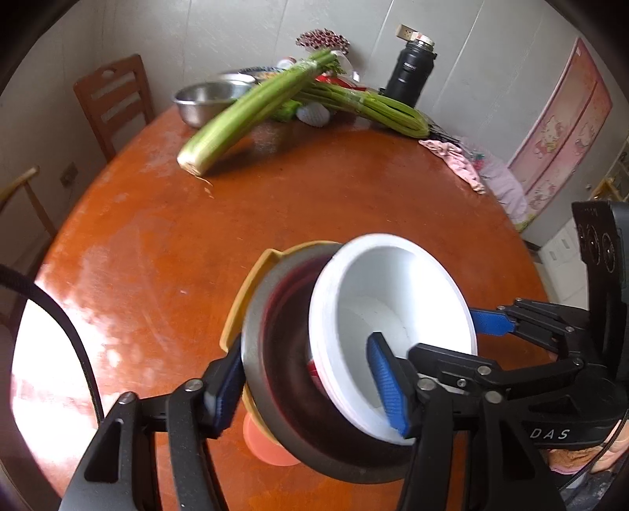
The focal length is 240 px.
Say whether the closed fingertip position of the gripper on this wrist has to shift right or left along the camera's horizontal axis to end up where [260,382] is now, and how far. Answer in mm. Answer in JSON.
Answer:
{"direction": "left", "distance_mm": 21}

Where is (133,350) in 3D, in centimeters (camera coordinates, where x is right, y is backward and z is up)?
(-14.4, -14.8, -6.1)

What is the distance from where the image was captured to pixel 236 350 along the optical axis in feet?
0.326

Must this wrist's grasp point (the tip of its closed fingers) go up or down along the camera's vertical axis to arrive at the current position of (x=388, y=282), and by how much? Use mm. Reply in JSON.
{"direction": "up", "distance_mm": 30}

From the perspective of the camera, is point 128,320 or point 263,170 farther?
point 263,170

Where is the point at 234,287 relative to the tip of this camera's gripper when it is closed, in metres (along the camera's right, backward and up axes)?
(-0.066, -0.070, 0.024)

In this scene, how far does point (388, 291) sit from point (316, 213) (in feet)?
0.502

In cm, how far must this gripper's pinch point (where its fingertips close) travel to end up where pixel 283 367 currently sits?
3.1

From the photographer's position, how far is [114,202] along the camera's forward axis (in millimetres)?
219

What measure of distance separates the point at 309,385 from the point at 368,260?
0.073 meters

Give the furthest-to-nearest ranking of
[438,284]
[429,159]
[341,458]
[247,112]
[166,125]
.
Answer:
[429,159], [166,125], [247,112], [438,284], [341,458]

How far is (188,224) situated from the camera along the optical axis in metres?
0.225

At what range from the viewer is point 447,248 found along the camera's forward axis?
0.295 metres

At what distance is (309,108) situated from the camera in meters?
0.373

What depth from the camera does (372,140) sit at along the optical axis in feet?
1.415

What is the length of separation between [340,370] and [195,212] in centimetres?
22.8

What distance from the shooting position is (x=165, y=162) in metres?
0.273

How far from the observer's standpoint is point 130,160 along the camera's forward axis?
0.869 ft

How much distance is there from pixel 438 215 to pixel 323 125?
0.276 metres

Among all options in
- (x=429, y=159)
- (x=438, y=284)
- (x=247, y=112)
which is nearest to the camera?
(x=438, y=284)

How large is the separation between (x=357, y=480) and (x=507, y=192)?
139.1 cm

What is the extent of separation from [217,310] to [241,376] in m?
0.105

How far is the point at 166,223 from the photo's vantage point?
0.720 feet

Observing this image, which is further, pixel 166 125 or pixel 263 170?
pixel 166 125

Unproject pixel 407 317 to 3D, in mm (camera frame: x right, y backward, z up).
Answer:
(63, -150, -28)

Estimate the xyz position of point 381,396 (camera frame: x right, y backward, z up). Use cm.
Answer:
(2.9, -8.7, -5.0)

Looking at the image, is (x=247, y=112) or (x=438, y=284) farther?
(x=247, y=112)
